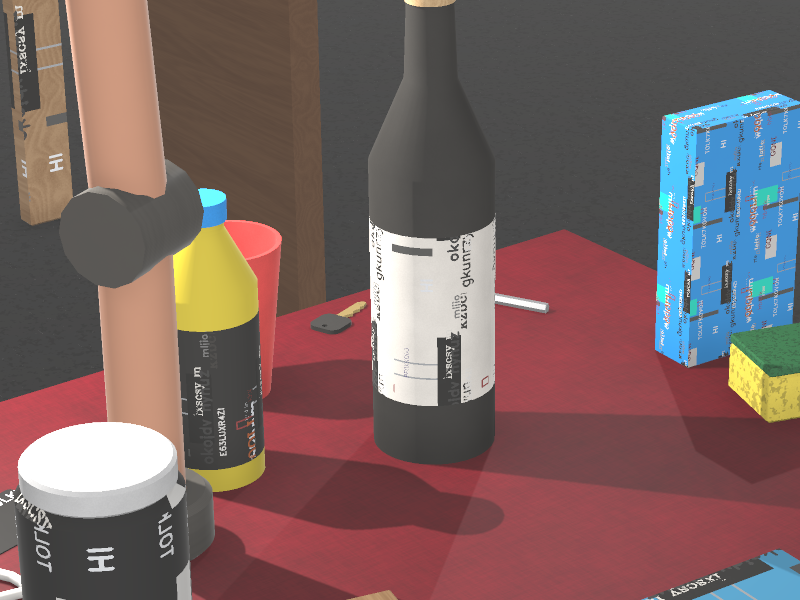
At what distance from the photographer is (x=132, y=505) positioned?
3.864 ft

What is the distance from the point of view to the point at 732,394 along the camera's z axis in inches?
60.55

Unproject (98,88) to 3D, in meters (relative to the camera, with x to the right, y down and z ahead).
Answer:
(-0.158, -0.111, 1.242)

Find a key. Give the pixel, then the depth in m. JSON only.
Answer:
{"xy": [337, 320], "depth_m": 1.646}

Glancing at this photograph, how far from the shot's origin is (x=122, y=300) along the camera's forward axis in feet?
4.22

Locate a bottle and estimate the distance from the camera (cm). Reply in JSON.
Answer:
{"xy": [219, 354], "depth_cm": 139.1}

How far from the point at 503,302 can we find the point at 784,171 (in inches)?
8.96

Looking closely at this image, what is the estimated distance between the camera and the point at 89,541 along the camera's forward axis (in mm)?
1175

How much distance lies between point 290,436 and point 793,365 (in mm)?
319

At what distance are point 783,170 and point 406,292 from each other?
0.30 metres

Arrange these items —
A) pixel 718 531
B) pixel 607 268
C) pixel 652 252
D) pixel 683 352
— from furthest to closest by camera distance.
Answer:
pixel 652 252
pixel 607 268
pixel 683 352
pixel 718 531

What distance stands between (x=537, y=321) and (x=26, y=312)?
2.23 metres

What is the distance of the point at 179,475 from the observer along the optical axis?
1222 mm

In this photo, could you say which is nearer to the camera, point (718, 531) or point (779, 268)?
point (718, 531)

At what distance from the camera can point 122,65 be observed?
4.058 feet

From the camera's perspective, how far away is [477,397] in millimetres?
1448

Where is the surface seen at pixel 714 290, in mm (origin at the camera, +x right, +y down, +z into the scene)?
(207, -6, 1563)

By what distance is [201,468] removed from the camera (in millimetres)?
1420
